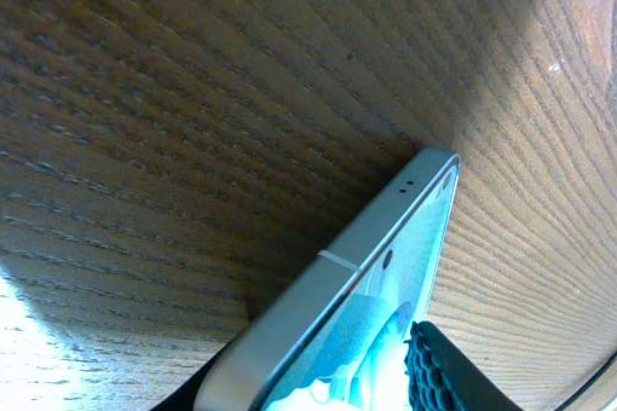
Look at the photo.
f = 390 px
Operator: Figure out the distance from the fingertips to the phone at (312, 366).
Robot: 3 cm
